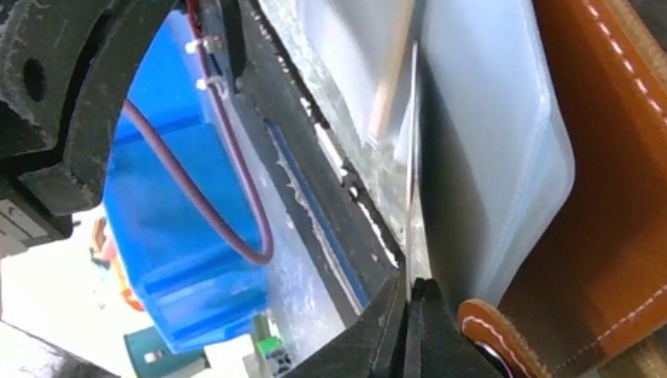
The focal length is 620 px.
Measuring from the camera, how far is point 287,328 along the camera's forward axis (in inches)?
25.54

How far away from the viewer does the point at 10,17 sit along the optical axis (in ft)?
0.384

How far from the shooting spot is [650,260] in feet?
0.285

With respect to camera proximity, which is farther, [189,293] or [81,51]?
[189,293]

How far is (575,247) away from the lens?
0.107m

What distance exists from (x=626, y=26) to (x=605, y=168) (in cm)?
2.3

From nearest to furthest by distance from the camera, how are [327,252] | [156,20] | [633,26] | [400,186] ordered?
[633,26], [156,20], [400,186], [327,252]

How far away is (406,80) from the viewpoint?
0.149 metres

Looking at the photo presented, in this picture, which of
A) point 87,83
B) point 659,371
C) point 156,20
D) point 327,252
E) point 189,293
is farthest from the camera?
point 189,293

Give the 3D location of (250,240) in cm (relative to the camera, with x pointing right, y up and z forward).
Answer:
(-7.1, -4.6, 56.2)

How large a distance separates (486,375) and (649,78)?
4.7 cm

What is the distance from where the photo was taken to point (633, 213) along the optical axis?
0.289 feet

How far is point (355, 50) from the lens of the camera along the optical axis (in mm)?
167

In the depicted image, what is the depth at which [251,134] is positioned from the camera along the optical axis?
0.418m

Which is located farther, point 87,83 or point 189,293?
point 189,293

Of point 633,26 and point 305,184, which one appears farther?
point 305,184

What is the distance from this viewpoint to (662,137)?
78 mm

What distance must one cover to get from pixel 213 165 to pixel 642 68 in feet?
1.755

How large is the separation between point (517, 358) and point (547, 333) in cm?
1.8

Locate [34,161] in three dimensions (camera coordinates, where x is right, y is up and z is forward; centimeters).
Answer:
(-5.9, 0.5, 13.6)

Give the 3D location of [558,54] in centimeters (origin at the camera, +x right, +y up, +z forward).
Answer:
(3.5, 2.1, 9.3)

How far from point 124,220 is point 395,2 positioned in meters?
0.471

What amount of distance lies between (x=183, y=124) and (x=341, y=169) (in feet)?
1.258
